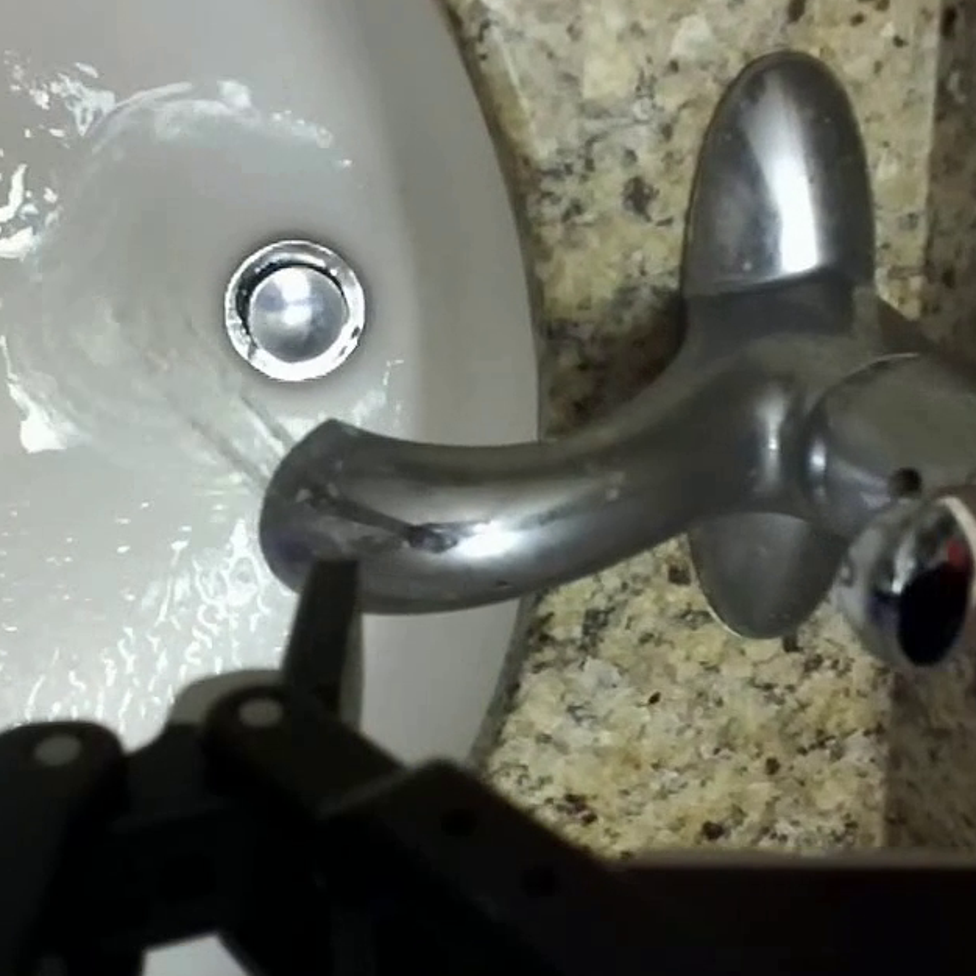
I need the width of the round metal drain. 5.2 centimeters
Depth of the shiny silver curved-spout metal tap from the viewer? 24.7 centimeters
